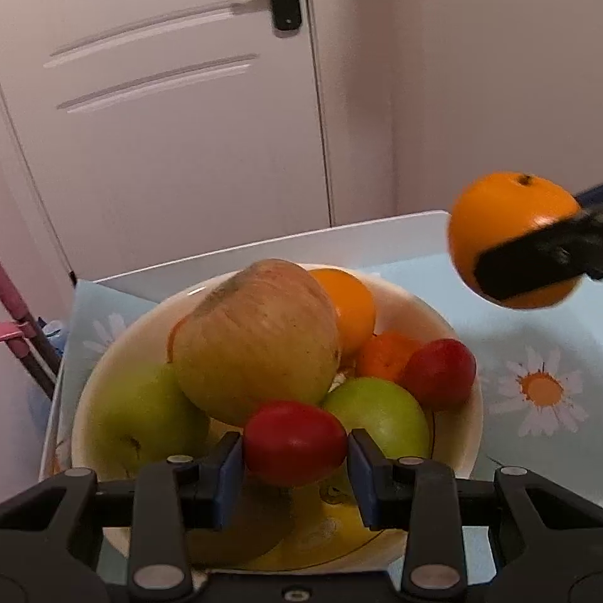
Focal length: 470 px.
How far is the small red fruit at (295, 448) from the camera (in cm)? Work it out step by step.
Actual size ≈ 2.7 cm
Endpoints: (295, 402), (295, 487)
Size in pixels = 487 − 402 = 85 px
Distance = focal length × actual size ÷ size in pixels = 470 × 2.7 ÷ 85 = 14.9 cm
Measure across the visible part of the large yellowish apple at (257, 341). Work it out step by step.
Actual size ≈ 6.7 cm
Endpoints: (173, 366), (338, 318)
Size in pixels = √((338 − 173)² + (366 − 318)²) = 172 px
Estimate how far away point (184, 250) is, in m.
1.252
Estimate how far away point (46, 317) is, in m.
1.129
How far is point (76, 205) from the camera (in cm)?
108.5
